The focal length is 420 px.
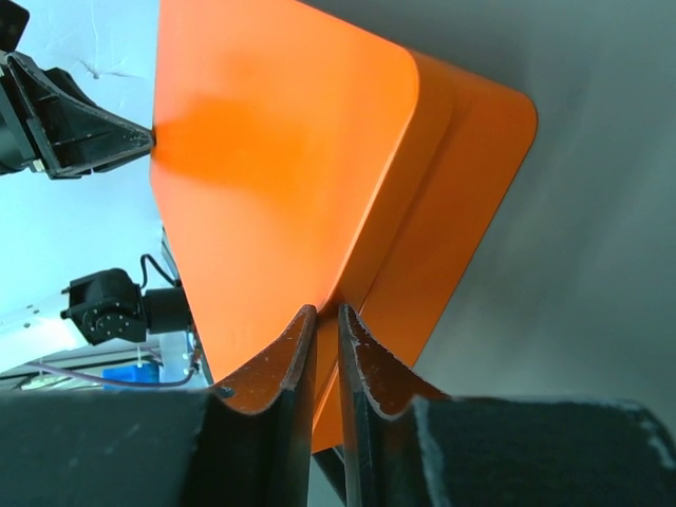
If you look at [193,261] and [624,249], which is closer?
[624,249]

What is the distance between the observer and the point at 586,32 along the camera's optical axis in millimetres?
130

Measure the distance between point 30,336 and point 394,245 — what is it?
51.1cm

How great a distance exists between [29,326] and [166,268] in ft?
1.123

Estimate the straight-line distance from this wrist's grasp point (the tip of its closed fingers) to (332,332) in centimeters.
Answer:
1.1

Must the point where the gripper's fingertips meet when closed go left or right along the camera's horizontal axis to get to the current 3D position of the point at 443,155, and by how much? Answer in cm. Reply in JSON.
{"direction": "right", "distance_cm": 3.8}

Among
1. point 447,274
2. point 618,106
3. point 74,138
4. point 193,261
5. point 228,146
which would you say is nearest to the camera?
point 618,106

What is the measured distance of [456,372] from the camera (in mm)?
186

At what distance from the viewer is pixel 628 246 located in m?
0.123

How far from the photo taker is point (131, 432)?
3.1cm

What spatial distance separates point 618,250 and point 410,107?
7.8 centimetres

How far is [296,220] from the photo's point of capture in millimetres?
169

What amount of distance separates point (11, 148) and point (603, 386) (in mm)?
447

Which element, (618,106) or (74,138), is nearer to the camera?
(618,106)

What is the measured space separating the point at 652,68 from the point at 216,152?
21.0 cm

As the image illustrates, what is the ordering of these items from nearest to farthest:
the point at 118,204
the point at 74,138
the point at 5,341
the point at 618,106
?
the point at 618,106
the point at 74,138
the point at 5,341
the point at 118,204

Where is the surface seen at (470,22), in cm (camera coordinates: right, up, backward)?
(5.4, 9.6, -16.8)

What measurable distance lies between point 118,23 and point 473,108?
77.6 cm

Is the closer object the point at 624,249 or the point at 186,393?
the point at 186,393

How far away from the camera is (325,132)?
150 mm

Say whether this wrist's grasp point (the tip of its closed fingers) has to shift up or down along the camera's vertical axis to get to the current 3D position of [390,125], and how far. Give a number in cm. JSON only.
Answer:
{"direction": "up", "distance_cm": 5.9}

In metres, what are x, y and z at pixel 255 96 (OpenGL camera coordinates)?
(-0.040, 0.078, -0.201)

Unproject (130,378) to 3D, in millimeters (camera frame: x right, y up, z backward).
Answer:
(-452, -265, -894)

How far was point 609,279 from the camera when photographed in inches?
5.04

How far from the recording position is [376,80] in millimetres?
128

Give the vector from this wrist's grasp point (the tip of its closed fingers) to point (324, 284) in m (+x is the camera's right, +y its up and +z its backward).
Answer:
(-0.001, 0.010, -0.002)

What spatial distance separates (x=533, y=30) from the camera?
0.475 ft
